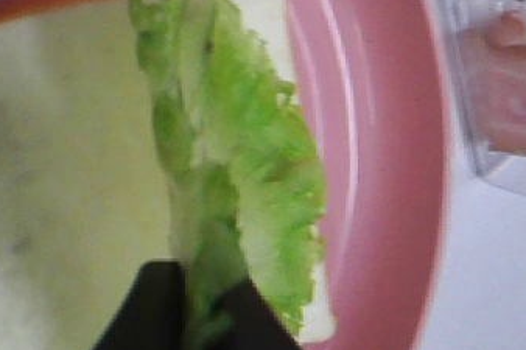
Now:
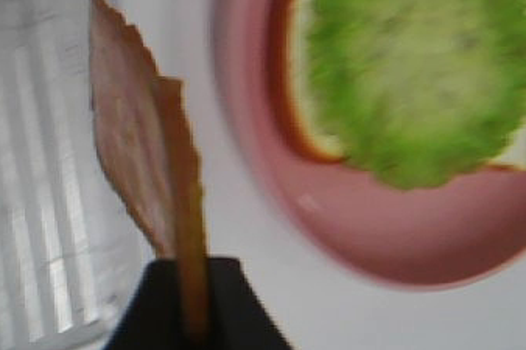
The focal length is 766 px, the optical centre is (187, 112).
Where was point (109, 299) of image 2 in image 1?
out of view
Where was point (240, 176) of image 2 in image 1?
out of view
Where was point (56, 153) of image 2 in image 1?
out of view
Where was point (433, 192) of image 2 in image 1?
out of view
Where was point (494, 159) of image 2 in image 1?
out of view
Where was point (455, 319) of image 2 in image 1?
out of view
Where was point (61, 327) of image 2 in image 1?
out of view
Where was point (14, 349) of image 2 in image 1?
out of view
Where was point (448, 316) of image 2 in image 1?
out of view
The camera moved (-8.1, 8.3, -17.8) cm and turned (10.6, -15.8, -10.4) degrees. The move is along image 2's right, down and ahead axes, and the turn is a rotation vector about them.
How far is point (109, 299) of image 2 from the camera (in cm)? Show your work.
Same point in image 1: out of view, so can't triangulate
Depth ≈ 31.2 cm
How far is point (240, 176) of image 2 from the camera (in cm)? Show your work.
Same point in image 1: out of view, so can't triangulate
Depth ≈ 33.2 cm
